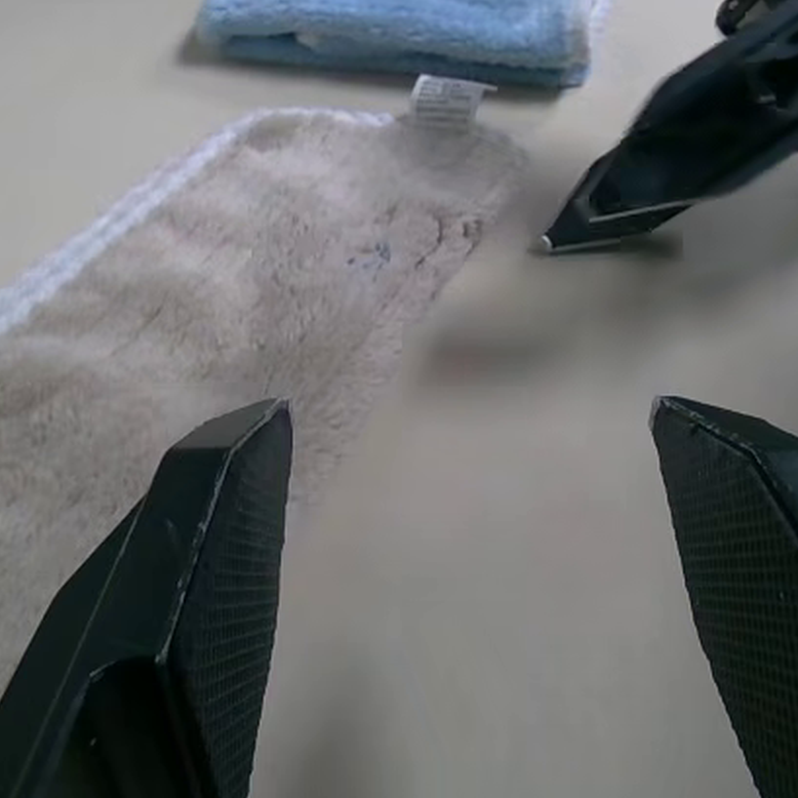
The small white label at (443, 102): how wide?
roughly 1.6 centimetres

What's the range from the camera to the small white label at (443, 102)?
roughly 26.6 centimetres

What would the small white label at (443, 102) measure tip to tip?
roughly 2.3 centimetres

